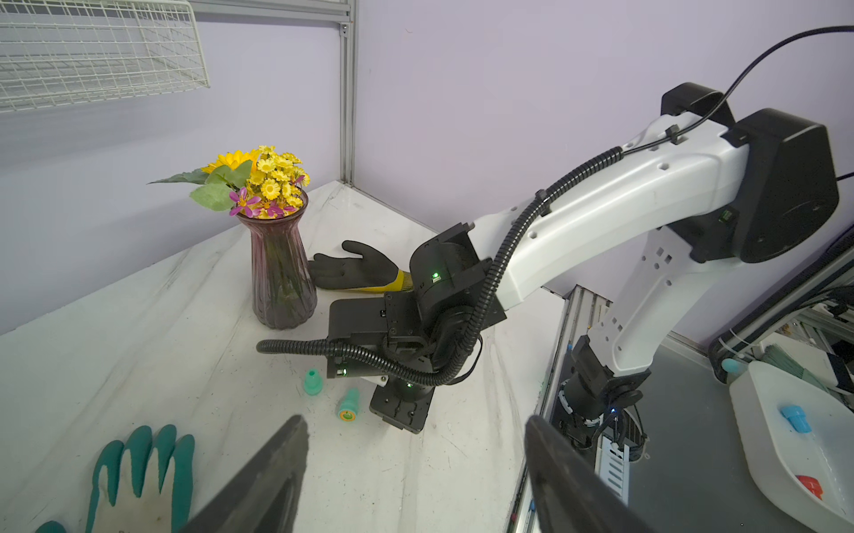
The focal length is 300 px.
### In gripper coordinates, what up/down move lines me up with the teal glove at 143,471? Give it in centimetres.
It's 25.9 cm down in the gripper's frame.

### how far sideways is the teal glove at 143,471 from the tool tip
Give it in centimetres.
My estimate is 31.0 cm left.

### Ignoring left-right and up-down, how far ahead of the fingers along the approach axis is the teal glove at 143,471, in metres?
0.138 m.

